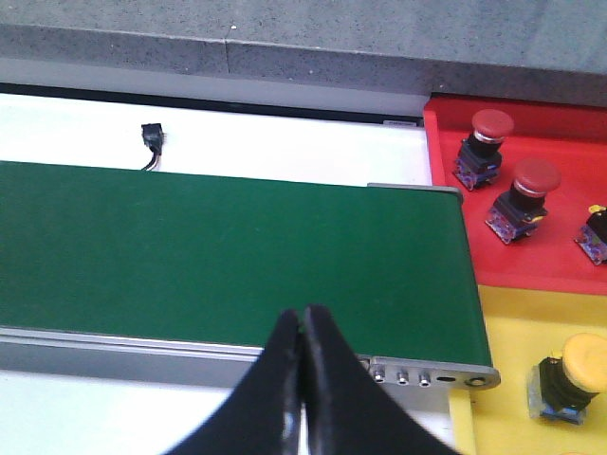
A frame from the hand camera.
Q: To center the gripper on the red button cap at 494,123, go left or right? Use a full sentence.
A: To center on the red button cap at 494,123, the arm must translate right.
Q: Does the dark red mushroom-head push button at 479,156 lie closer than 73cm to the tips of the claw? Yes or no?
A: Yes
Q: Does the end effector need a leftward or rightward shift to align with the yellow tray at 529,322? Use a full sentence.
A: In the photo, the yellow tray at 529,322 is found to the right of the gripper.
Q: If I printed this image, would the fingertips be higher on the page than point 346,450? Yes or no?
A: Yes.
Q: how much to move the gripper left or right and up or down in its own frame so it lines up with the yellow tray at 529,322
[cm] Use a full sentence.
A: Aligning the claw with the yellow tray at 529,322 in the gripper's frame takes 18.2cm right and 14.4cm down.
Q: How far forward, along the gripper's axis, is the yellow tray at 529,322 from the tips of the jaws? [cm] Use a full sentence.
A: Moving straight along its axis, the tool tip reaches the level of the yellow tray at 529,322 after 23.2cm.
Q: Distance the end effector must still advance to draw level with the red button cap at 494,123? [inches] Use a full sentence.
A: In the gripper's forward direction, the gap from the tips to the red button cap at 494,123 measures 13.2in.
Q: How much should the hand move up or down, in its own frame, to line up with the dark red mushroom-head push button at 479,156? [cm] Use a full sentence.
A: The up/down offset of the dark red mushroom-head push button at 479,156 from the tool axis, in the end effector's frame, is 3.4cm down.
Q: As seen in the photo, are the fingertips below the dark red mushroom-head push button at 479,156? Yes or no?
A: Yes.
